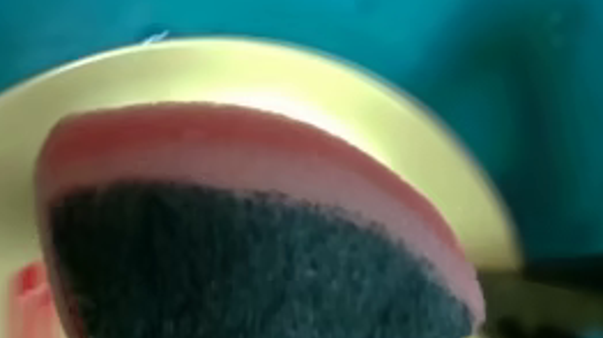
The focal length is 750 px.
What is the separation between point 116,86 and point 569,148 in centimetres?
14.1

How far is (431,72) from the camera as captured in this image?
0.703 ft

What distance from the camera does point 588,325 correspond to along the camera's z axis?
182 mm

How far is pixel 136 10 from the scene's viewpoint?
17.8 centimetres

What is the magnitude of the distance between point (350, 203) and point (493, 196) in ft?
0.499

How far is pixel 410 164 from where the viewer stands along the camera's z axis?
0.202 meters

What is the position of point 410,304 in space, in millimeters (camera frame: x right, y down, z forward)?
(12, 15, 85)

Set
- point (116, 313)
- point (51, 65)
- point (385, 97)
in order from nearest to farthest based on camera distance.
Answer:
point (116, 313), point (51, 65), point (385, 97)

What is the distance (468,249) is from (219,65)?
86 millimetres

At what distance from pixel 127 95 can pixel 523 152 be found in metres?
0.122

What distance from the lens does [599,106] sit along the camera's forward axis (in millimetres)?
240

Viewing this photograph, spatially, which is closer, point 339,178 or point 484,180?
point 339,178

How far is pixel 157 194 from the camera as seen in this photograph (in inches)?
3.07

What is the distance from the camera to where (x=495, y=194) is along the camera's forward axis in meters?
0.228

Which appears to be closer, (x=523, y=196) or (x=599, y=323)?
(x=599, y=323)

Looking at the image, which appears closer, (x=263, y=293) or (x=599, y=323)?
(x=263, y=293)

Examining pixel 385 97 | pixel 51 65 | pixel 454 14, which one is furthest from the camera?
pixel 454 14

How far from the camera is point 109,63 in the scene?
16.5cm

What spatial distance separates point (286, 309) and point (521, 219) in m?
0.167

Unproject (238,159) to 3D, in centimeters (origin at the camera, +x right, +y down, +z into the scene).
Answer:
(-0.7, -0.1, 8.3)

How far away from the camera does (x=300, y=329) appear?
79 millimetres

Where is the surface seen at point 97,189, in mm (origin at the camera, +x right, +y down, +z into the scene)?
(-22, 2, 78)
